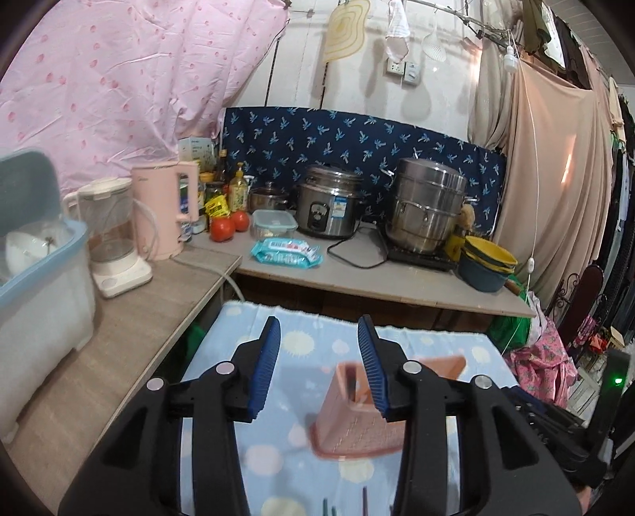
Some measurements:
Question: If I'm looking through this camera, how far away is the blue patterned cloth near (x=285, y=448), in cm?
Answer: 24.7 cm.

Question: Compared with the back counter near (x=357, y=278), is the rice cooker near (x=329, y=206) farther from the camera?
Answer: Yes.

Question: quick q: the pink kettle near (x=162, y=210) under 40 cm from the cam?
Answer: No.

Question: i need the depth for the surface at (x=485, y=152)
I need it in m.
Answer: 0.923 m.

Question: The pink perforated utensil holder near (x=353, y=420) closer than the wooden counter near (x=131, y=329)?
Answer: Yes.

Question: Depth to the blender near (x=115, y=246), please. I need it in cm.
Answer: 40.1 cm.

